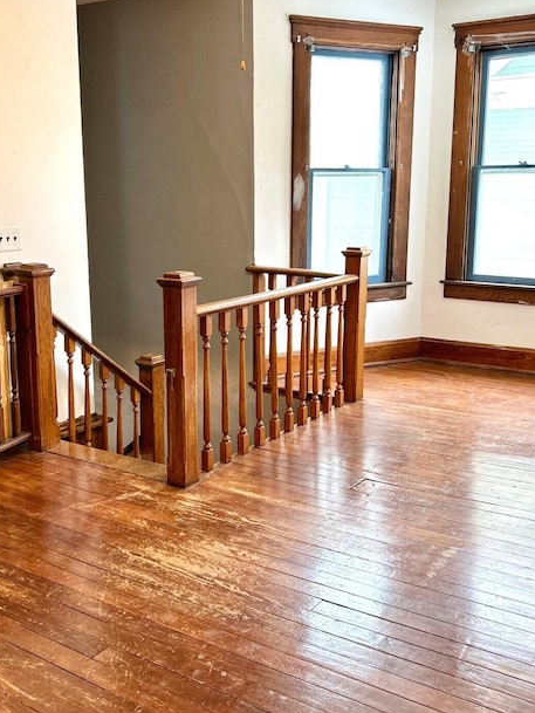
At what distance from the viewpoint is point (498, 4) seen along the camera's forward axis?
16.9ft

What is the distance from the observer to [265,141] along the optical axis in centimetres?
511

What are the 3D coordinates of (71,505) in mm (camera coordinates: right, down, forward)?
(-841, 637, 3115)

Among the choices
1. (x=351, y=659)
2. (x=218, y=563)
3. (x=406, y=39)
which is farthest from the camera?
(x=406, y=39)

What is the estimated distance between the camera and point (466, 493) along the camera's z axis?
3308mm

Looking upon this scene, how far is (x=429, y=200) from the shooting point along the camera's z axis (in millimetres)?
5726

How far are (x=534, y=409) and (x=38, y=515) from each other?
10.3 ft

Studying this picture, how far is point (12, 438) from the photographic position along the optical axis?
3651 millimetres

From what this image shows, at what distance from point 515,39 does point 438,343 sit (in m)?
2.33

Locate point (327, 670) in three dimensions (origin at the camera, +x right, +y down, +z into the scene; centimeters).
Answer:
(17, 89, 210)

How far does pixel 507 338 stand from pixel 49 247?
3463 millimetres

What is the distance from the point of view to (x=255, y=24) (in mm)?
4918

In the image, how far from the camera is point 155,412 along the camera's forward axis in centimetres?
451

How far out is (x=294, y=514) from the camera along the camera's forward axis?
3.05 m

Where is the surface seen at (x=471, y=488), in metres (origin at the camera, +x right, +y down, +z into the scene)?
(0.93, 0.60, 3.36)

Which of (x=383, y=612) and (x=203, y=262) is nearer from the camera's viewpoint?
(x=383, y=612)

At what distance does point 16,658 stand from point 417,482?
6.41ft

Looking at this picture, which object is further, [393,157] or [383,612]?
[393,157]

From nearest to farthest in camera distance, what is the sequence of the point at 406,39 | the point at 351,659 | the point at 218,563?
1. the point at 351,659
2. the point at 218,563
3. the point at 406,39

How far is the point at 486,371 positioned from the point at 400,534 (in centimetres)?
303

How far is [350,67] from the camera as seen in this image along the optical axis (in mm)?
5350

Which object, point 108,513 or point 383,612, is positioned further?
point 108,513

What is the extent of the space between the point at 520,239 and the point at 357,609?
3.83m
